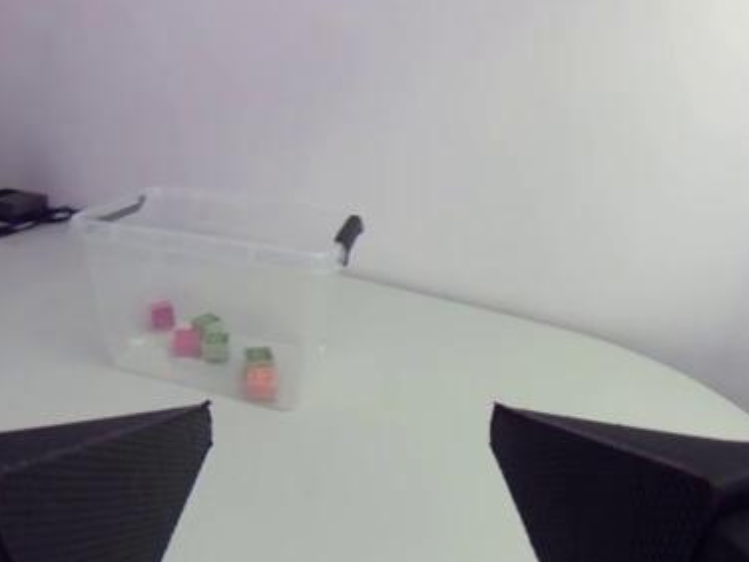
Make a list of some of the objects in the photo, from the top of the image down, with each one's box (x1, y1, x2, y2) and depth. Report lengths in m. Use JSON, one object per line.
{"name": "clear plastic bin", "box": [72, 187, 361, 409], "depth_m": 0.398}
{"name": "pink cube", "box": [149, 299, 175, 331], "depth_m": 0.430}
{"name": "pink cube", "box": [173, 329, 201, 357], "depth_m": 0.440}
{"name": "green cube", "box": [201, 331, 229, 363], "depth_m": 0.436}
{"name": "green cube", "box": [245, 347, 275, 367], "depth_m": 0.433}
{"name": "orange cube", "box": [243, 365, 277, 403], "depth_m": 0.448}

